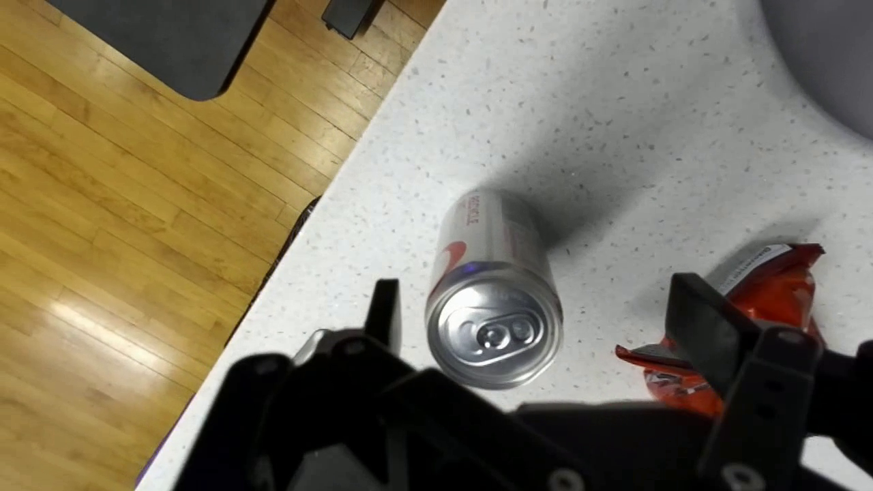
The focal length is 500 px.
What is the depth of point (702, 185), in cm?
27.5
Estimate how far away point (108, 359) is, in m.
1.491
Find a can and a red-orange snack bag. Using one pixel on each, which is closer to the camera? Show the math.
Can: pixel (492, 311), depth ≈ 19.4 cm
Red-orange snack bag: pixel (768, 287), depth ≈ 24.8 cm
Depths: 19.4 < 24.8
Closer to the camera: can
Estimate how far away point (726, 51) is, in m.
0.247
